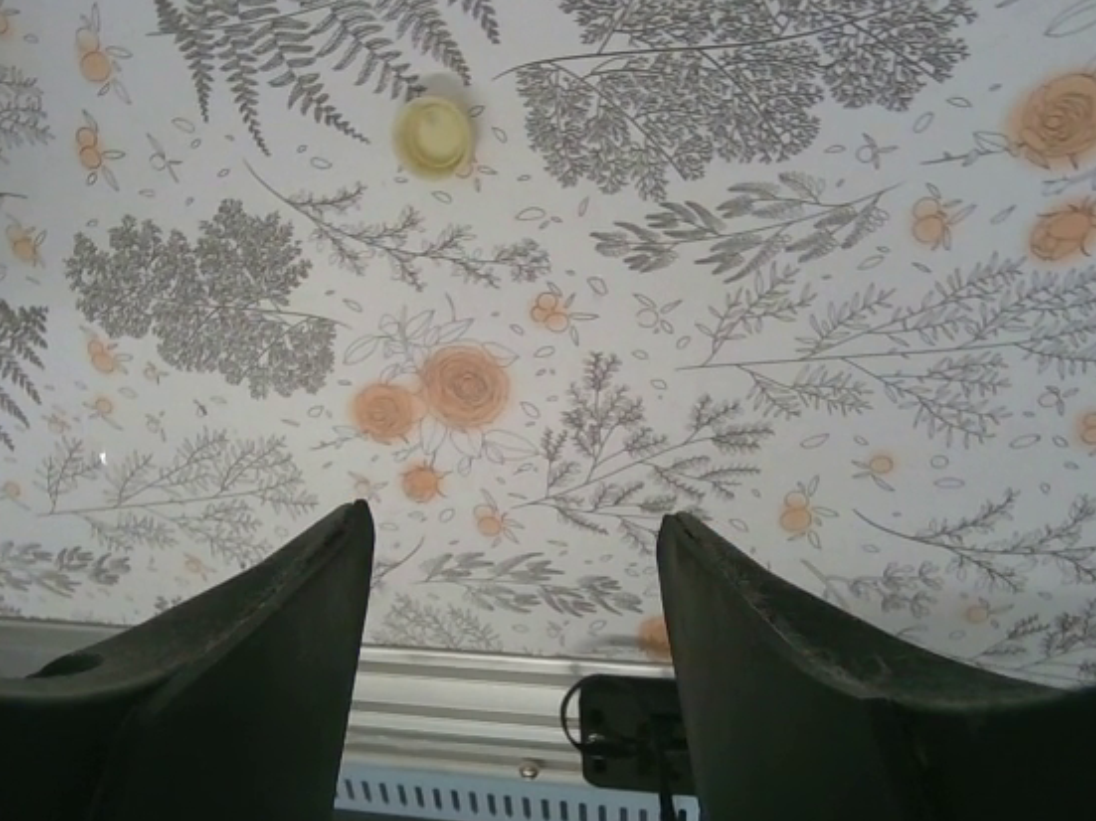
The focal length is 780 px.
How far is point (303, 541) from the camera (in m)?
0.122
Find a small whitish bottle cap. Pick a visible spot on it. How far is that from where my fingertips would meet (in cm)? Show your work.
Where the fingertips would meet: at (513, 523), depth ~ 14.9 cm
Small whitish bottle cap: at (432, 128), depth ~ 30.0 cm
Forward = object depth - fingertip depth = 30.0 - 14.9 = 15.1 cm
Right of the fingertips ~ -3.3 cm
Down from the fingertips ~ -13.2 cm
Distance = sqrt(forward**2 + right**2 + down**2) = sqrt(15.1**2 + (-3.3)**2 + (-13.2)**2) = 20.3 cm
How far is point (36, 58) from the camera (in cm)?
31.7
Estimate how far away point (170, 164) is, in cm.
32.6
